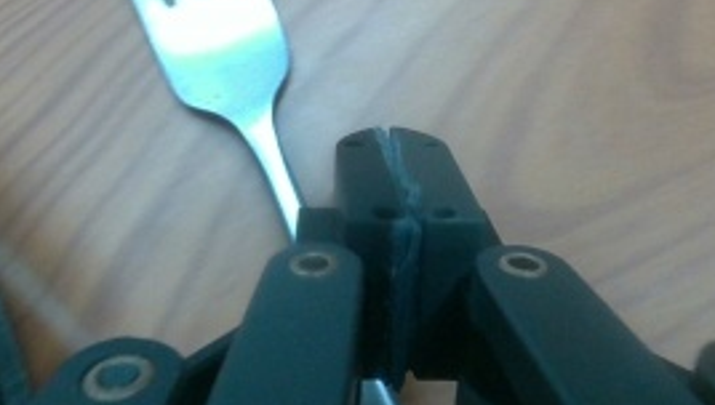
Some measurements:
**Question:** What depth does the camera see the silver fork seen at 206,35 at?
**Answer:** approx. 11.2 cm

**Question:** What depth does the camera see the wooden tray seen at 649,75 at?
**Answer:** approx. 12.2 cm

**Question:** What depth does the camera see the surface at 396,30 at?
**Answer:** approx. 11.8 cm

**Question:** What depth does the camera see the surface at 681,67 at?
**Answer:** approx. 12.3 cm

**Question:** What depth does the camera see the surface at 420,30 at?
**Answer:** approx. 11.8 cm

**Question:** What depth does the camera see the surface at 534,1 at?
**Answer:** approx. 12.2 cm

**Question:** which of the surface at 548,302 and the surface at 36,19 does the camera see from farther away
**Answer:** the surface at 36,19

